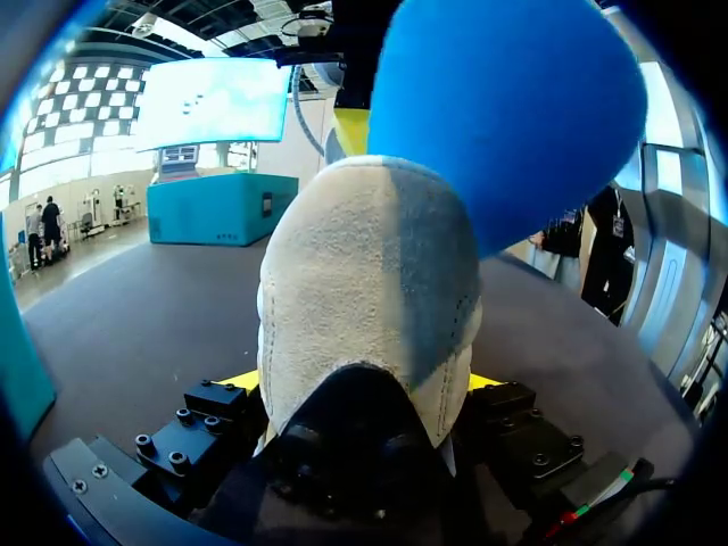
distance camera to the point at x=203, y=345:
0.157 m.
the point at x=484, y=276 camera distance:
0.372 m.
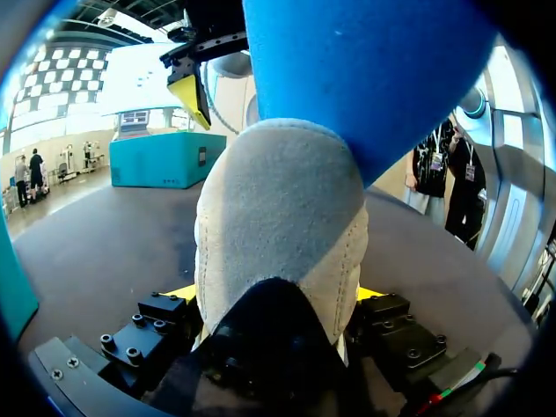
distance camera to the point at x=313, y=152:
0.067 m.
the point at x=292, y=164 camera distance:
0.067 m.
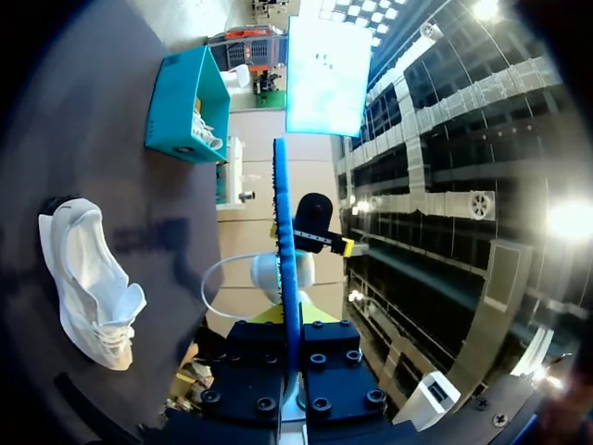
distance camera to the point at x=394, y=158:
5.252 m.
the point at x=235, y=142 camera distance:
1.809 m.
